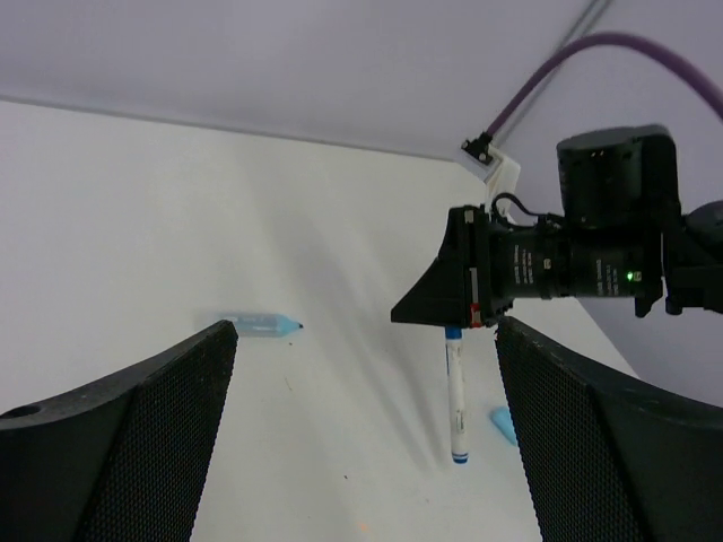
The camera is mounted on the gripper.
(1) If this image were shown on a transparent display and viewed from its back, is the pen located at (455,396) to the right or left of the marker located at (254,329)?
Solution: Left
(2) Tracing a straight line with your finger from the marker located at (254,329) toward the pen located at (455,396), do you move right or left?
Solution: Right
